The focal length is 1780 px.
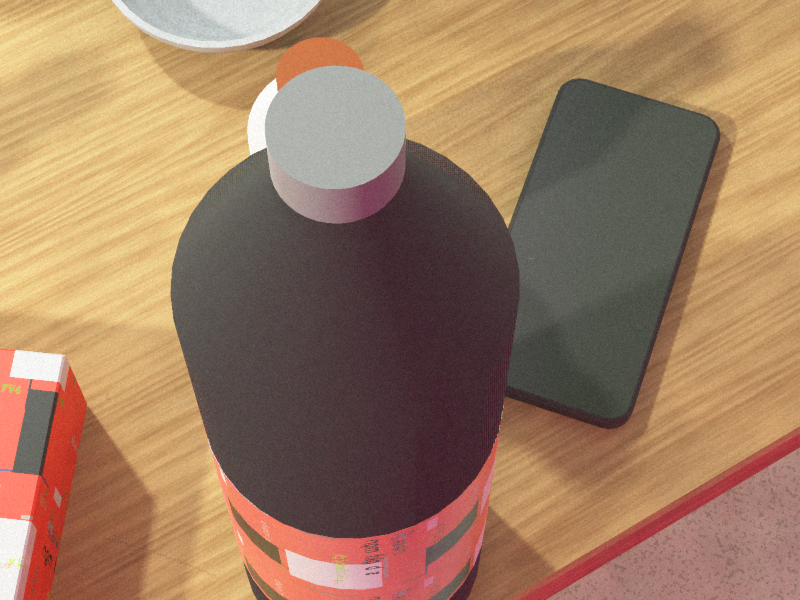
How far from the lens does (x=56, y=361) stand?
636 mm

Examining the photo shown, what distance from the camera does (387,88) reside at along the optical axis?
381mm

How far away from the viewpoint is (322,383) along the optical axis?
419 mm

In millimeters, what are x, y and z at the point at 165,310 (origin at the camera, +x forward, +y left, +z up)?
(700, 92, -4)

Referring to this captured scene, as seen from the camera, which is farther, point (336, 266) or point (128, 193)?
point (128, 193)

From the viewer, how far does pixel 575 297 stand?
2.274 feet

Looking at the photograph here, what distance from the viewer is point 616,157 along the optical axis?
0.718 meters

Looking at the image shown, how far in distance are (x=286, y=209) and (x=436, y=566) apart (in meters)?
0.200

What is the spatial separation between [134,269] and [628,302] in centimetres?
19.5

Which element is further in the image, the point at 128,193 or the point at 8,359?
the point at 128,193

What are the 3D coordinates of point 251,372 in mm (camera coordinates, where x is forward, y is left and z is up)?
(424, 35, -17)

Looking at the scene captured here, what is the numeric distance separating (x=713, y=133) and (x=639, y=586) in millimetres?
783

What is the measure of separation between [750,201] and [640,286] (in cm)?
6.4

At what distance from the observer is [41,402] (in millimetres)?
630

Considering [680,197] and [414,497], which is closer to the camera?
[414,497]

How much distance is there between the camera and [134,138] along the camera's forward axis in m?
0.731

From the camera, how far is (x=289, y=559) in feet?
1.761
